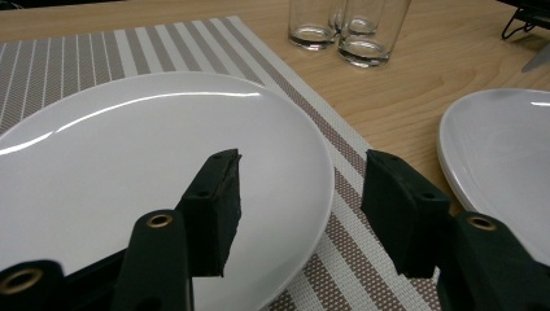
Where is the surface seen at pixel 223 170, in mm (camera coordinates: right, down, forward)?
(-16, 4, 85)

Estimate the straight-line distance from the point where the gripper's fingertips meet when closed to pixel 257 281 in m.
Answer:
0.051

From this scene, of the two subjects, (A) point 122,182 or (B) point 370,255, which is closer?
(B) point 370,255

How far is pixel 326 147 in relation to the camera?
0.586 ft

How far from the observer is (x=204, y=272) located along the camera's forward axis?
0.248 feet

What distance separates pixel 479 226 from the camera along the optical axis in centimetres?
6.3

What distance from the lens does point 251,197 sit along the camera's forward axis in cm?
16.6

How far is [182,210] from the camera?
0.070 m

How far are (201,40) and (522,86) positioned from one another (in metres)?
0.342

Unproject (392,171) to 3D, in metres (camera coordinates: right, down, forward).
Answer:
(0.034, 0.004, 0.083)

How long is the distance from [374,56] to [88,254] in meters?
0.285

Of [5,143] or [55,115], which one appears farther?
[55,115]

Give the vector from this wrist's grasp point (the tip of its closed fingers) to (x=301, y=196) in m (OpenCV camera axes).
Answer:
(0.005, 0.015, 0.049)

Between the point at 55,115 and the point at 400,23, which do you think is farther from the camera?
the point at 400,23

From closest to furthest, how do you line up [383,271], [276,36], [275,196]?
[383,271] → [275,196] → [276,36]

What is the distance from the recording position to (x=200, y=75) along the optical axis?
9.20 inches

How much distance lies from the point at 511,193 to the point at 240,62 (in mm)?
247

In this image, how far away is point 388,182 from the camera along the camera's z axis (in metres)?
0.082

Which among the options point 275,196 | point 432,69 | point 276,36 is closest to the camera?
point 275,196

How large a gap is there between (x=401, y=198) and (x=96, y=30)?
0.383 m

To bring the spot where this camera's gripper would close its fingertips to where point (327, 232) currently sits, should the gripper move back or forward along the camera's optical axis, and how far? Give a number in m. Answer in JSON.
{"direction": "forward", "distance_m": 0.043}

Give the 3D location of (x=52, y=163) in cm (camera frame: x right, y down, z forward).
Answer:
(-13.9, 0.5, 17.4)

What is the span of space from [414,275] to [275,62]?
0.256 metres

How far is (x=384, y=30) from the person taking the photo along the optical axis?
0.879 ft

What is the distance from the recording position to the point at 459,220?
0.211 feet

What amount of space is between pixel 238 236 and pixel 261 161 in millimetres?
56

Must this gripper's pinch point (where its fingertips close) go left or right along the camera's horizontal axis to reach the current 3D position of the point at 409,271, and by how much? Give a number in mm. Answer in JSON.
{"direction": "right", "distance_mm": 26}
